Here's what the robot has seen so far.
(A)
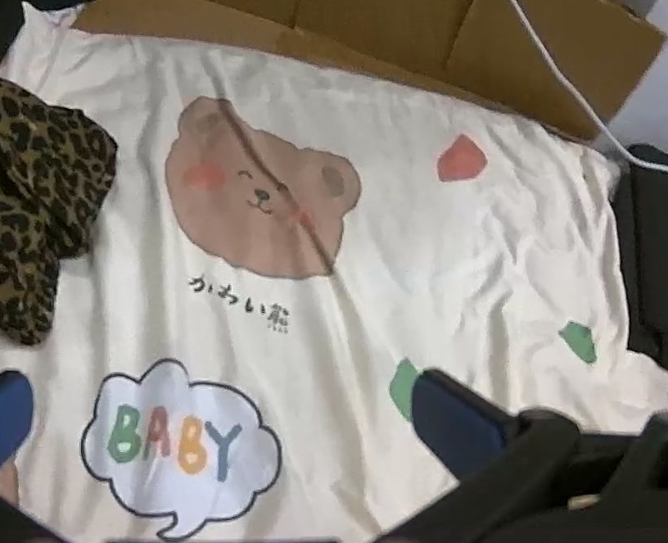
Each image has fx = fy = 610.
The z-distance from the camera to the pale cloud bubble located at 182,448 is 0.460 m.
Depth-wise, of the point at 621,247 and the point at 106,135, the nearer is the point at 106,135.
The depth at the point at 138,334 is 0.504 m.
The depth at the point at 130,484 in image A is 0.438 m.
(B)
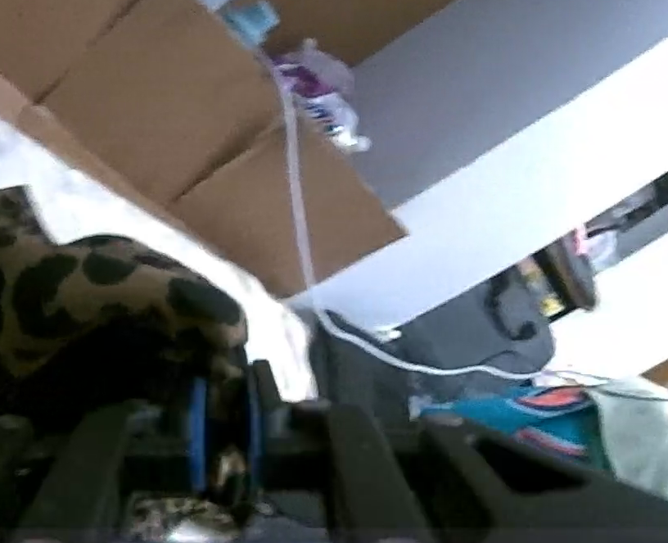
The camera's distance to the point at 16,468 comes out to 0.077 m.
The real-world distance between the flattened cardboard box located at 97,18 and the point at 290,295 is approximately 0.449 m.
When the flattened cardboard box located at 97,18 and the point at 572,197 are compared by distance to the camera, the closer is the flattened cardboard box located at 97,18.
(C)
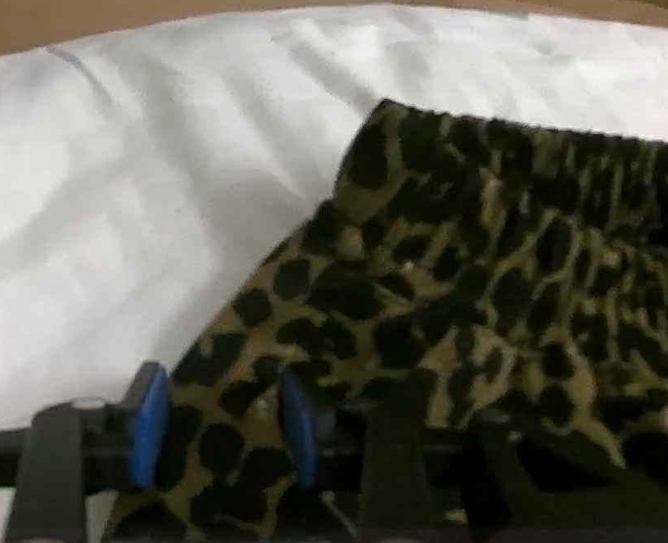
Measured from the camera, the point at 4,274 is 0.180 m away.
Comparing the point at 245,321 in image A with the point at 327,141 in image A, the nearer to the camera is the point at 245,321 in image A.
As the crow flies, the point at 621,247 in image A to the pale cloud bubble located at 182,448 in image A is 0.535 m.
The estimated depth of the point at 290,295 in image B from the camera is 0.850 m.
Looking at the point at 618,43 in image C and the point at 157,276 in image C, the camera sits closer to the point at 157,276 in image C.
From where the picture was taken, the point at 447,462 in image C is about 0.095 m away.
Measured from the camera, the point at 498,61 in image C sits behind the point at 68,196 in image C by 0.080 m.
